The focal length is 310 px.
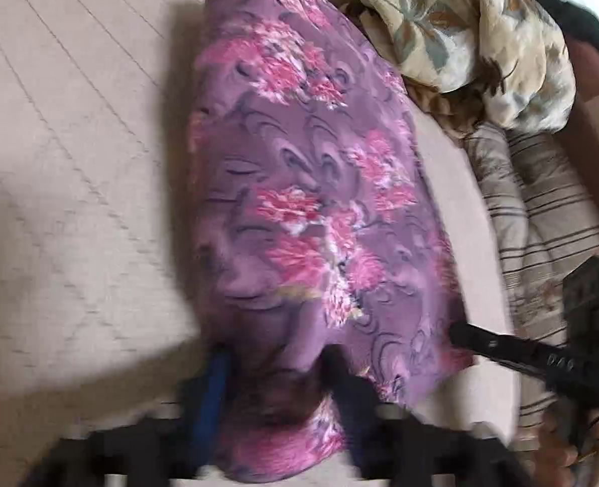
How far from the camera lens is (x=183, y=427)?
6.7 cm

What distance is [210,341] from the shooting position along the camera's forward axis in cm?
11.4

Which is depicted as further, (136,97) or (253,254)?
(136,97)

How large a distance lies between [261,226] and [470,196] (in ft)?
1.466

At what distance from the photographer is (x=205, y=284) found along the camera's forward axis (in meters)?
0.113

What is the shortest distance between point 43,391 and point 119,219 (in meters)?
0.079

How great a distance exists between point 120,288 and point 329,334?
8.6 cm

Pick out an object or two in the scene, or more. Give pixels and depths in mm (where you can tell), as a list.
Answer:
- cream leaf-patterned throw [457,13]
- beige quilted cushion [30,135]: 96 mm
- purple floral garment [307,175]: 126 mm

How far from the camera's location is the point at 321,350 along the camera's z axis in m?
0.109

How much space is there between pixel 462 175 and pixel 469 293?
219mm

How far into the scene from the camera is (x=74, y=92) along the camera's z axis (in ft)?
0.376

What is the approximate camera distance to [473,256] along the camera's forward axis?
1.207 ft

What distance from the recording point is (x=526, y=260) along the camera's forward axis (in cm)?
43.9

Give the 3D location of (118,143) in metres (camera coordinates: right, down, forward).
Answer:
(-0.086, -0.051, 0.126)

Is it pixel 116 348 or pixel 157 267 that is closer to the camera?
pixel 116 348

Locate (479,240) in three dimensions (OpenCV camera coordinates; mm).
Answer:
(268, -9, 404)

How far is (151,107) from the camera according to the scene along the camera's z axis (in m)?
0.142

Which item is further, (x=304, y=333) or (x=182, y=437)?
(x=304, y=333)
